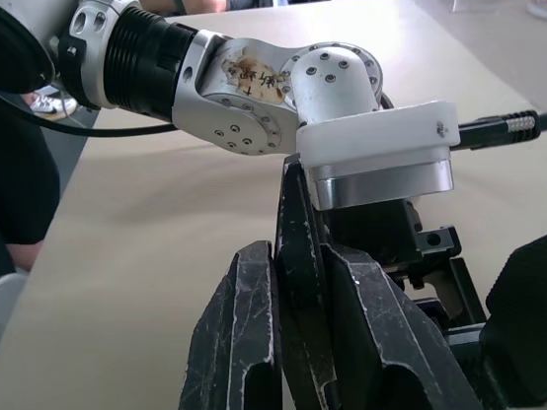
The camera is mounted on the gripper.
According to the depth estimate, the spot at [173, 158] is 312 millimetres from the camera.
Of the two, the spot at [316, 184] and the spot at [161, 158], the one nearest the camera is the spot at [316, 184].
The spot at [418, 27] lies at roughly 482 millimetres from the camera.
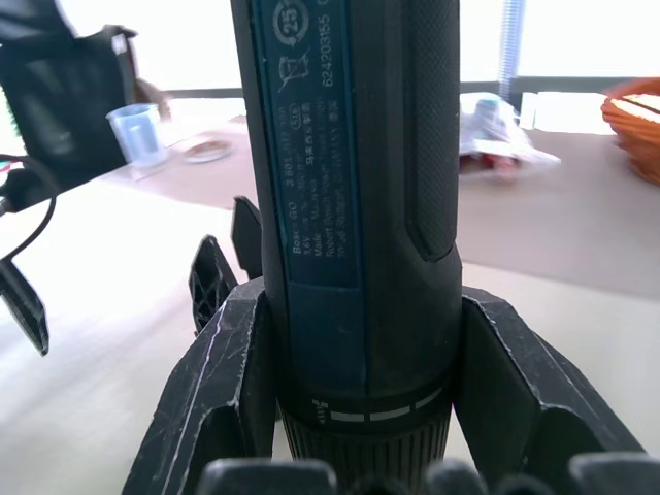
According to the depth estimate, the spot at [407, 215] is 62 millimetres from the camera.
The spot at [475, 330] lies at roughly 73 millimetres from the camera.
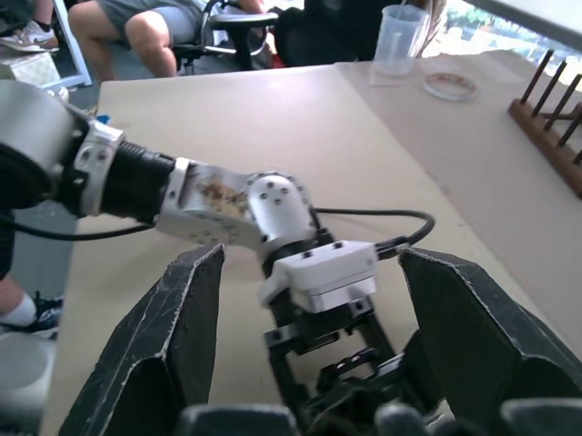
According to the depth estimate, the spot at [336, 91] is 588 millimetres from the camera.
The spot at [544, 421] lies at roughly 50 millimetres from the camera.
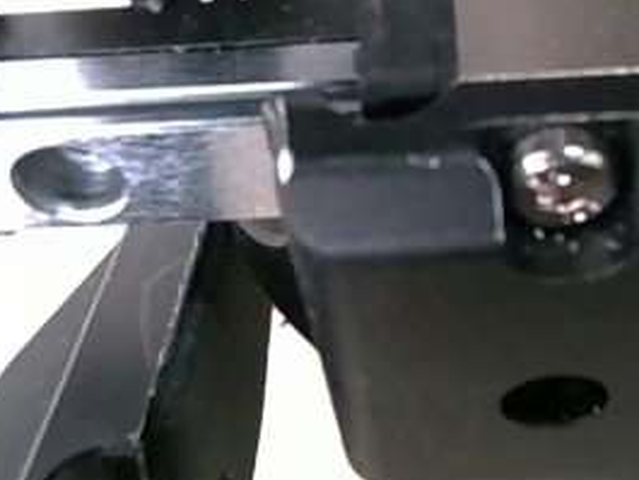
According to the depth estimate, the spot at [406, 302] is 53 millimetres from the camera.
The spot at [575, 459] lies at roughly 65 millimetres from the camera.
